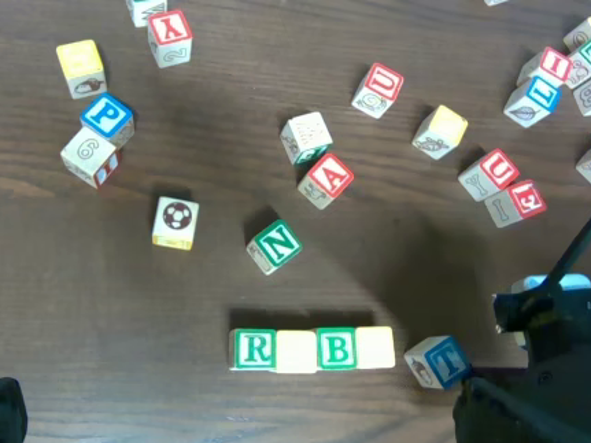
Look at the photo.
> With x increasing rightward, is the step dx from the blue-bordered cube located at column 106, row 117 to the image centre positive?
Yes.
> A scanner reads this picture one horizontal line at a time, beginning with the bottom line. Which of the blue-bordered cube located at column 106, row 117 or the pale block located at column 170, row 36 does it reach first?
The blue-bordered cube.
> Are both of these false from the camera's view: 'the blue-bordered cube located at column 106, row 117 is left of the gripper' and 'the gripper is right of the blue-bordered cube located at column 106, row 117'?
No.
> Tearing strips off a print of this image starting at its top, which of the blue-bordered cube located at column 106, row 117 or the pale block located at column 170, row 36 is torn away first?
The pale block.
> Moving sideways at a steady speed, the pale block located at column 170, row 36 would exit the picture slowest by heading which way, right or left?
Right.
